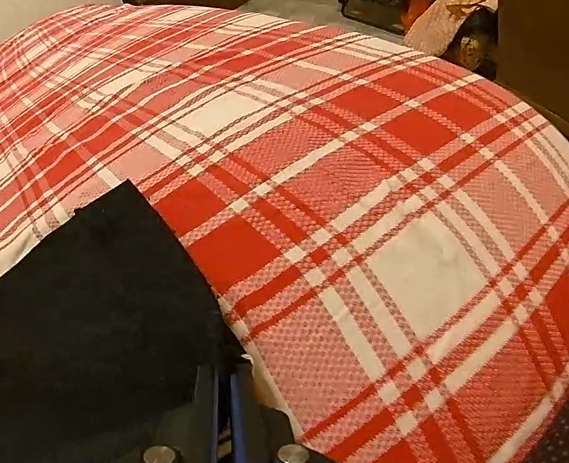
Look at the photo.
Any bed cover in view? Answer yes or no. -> yes
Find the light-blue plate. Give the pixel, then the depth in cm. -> This photo doesn't show any light-blue plate.
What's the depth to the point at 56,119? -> 35.1 cm.
